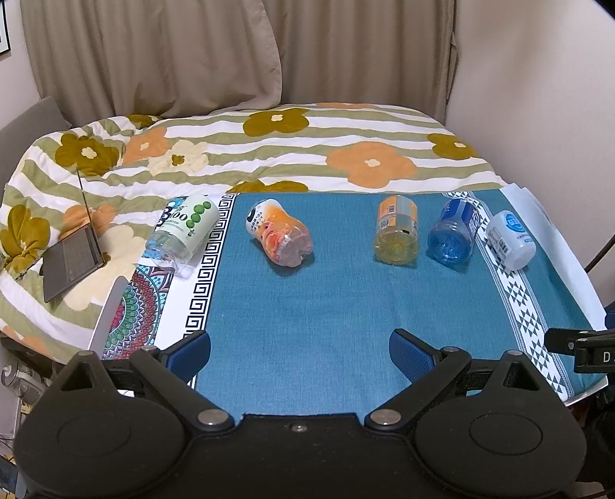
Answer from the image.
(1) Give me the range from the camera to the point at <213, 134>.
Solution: 42.1 inches
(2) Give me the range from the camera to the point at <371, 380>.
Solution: 10.9 inches
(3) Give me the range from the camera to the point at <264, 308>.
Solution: 13.3 inches
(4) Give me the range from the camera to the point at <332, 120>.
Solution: 43.1 inches
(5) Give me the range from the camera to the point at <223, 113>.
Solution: 47.3 inches
